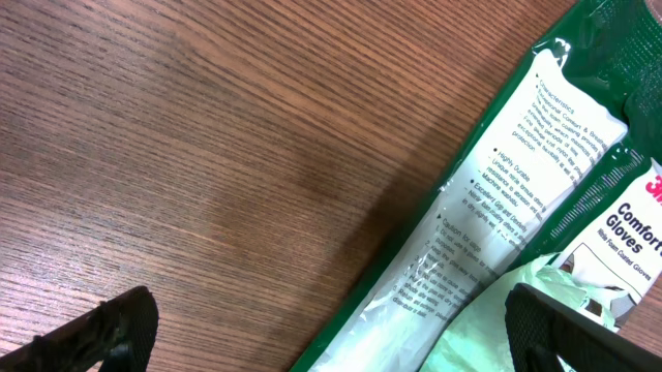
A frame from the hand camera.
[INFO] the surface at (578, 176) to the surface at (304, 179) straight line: 12.2 cm.
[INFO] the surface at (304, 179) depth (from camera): 13.3 cm.
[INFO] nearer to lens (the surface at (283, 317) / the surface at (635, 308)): The surface at (283, 317).
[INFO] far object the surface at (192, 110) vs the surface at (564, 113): The surface at (564, 113).
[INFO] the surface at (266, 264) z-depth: 13.7 cm.
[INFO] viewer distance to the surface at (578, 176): 14.8 cm.
